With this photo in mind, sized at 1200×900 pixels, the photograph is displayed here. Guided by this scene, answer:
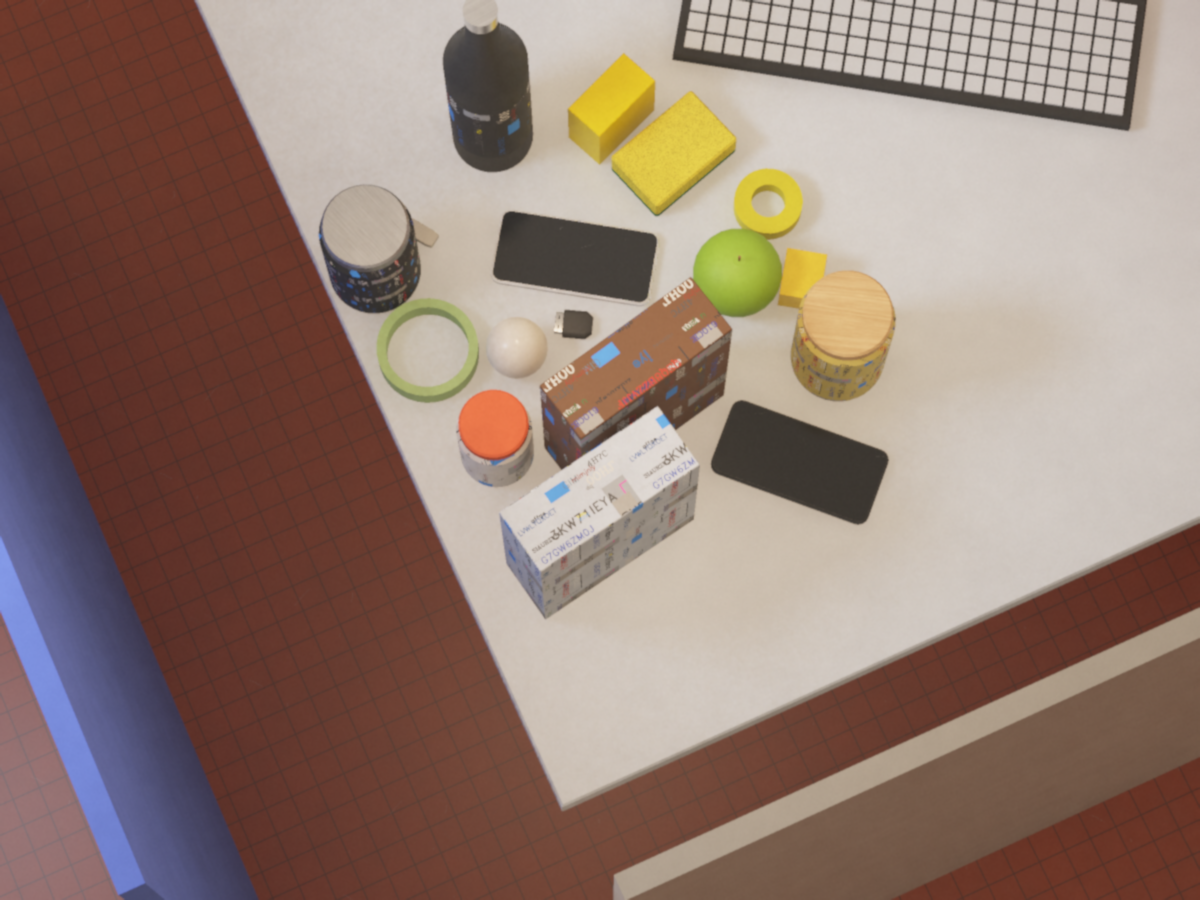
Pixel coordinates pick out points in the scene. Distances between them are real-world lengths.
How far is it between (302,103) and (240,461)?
690 mm

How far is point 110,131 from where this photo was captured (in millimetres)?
3647

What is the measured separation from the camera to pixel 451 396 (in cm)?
288.4

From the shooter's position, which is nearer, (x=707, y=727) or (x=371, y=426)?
(x=707, y=727)

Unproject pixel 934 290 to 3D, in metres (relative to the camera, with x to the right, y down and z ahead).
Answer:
(0.310, -0.148, 2.912)

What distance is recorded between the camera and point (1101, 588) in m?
3.507

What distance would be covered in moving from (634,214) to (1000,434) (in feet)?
1.301

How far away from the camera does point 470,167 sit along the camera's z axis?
115.88 inches

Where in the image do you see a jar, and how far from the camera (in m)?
(842, 335), 2.754 m

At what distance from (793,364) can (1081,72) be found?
39.8 cm

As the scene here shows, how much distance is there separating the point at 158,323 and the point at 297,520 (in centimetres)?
28.4

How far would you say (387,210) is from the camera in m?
2.792

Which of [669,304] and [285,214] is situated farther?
[285,214]

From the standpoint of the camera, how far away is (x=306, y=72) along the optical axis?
2.968 m

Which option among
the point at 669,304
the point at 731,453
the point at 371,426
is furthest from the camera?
the point at 371,426

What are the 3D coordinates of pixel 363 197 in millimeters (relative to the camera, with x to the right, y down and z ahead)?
(-210, -225, 2795)

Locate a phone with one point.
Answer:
(799, 462)

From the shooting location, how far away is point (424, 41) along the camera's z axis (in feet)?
9.762

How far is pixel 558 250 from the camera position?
2914 mm
